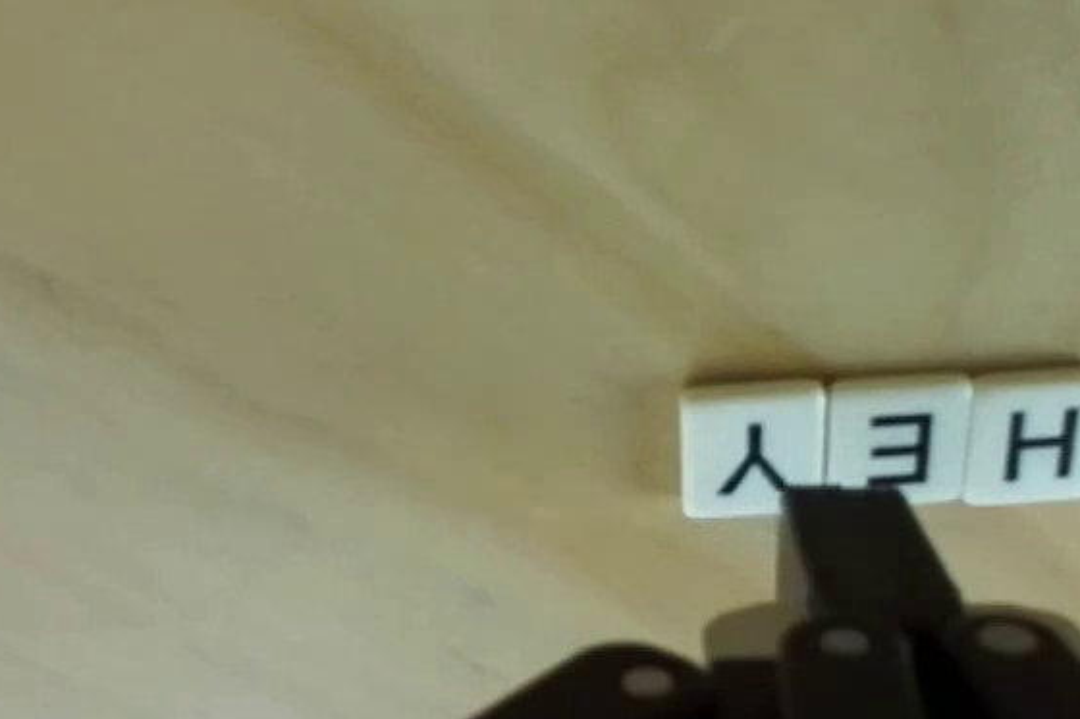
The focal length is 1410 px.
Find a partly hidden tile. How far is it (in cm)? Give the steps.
Pixel: (893, 450)
Edge pixels: (828, 438), (969, 438)
Apparent size = 969 - 828 = 141 px
Physical size ≈ 1.9 cm
Distance = focal length * physical size / apparent size = 1410 * 1.9 / 141 = 19.0 cm
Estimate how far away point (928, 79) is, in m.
0.16
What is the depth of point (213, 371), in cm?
18.0
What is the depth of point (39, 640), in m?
0.20
